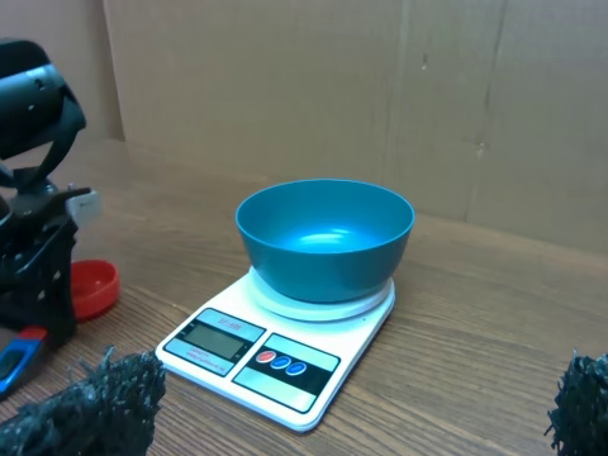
hand lateral shift for the scale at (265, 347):
left: 8.3 centimeters
fingertip plane to the scale:
19.3 centimeters
fingertip closer (the display or the round blue bowl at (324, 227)):
the display
